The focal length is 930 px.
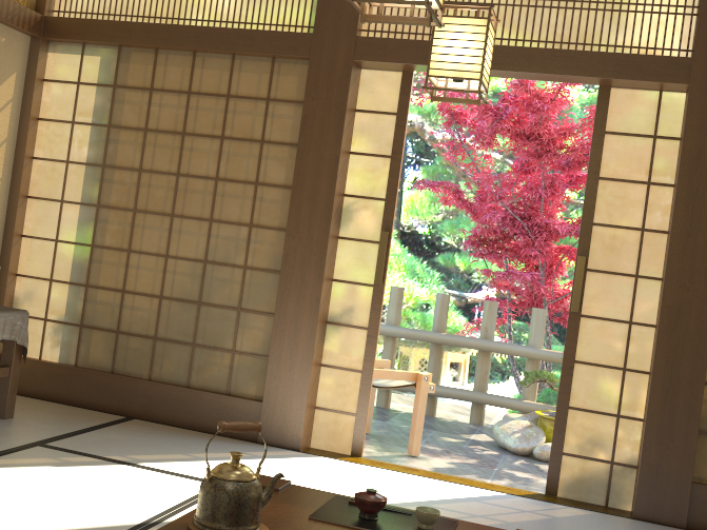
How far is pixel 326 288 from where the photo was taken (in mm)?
5336

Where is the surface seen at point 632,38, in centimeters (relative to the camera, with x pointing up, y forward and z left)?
(120, 497, -147)

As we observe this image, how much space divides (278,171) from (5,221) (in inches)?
70.9

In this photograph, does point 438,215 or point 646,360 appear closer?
point 646,360

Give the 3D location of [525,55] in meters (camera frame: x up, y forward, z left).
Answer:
(1.12, 5.02, -0.92)

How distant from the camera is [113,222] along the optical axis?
5.70m

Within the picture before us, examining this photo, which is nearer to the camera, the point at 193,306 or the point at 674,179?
the point at 674,179

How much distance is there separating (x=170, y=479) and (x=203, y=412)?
1.22 m

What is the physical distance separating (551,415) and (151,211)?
334 centimetres

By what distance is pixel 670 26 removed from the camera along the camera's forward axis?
492cm

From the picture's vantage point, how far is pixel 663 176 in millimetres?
5018

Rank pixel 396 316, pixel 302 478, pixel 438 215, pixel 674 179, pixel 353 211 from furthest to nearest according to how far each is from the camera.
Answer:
1. pixel 438 215
2. pixel 396 316
3. pixel 353 211
4. pixel 674 179
5. pixel 302 478

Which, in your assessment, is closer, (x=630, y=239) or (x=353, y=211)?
(x=630, y=239)

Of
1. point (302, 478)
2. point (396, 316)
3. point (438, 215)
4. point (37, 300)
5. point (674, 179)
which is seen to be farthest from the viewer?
point (438, 215)

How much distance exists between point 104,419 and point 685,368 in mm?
3167

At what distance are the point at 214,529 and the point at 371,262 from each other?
308 centimetres

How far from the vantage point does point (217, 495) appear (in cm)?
244

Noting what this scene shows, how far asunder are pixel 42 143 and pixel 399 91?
7.54ft

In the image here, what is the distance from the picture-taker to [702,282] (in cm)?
477

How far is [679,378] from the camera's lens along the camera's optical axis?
15.7 feet

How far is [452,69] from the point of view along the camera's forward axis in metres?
3.65

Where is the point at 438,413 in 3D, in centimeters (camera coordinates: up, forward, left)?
(-138, 875, -79)

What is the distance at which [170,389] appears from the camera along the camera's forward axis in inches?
217
